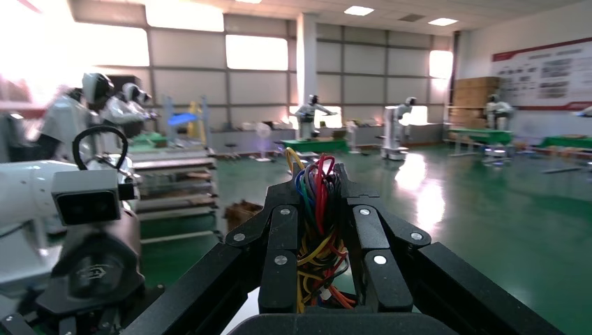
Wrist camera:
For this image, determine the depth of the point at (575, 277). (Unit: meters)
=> Approximately 2.49 meters.
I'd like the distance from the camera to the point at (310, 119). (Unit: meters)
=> Approximately 6.49 meters.
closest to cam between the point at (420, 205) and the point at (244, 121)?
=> The point at (420, 205).
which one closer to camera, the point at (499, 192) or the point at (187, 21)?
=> The point at (499, 192).
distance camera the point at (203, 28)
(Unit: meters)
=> Approximately 6.63 meters.
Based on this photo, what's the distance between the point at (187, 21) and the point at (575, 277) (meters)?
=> Approximately 7.39 meters.
